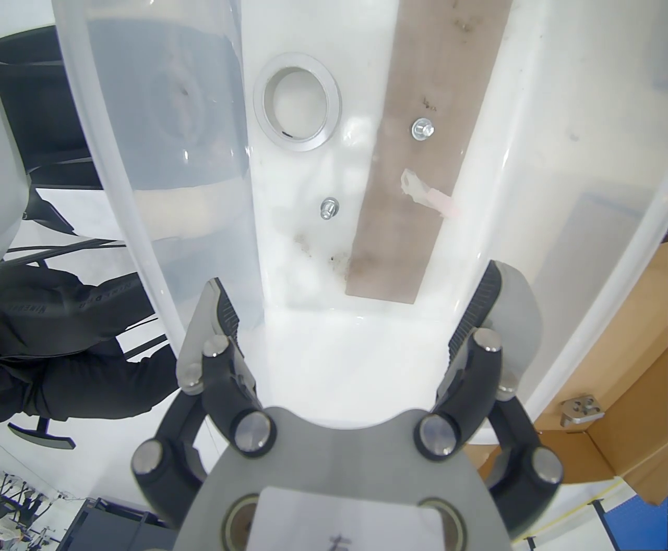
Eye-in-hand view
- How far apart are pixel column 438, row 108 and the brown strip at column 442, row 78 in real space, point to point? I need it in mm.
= 16
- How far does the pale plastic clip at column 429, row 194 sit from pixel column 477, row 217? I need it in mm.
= 42
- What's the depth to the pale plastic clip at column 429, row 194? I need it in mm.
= 175
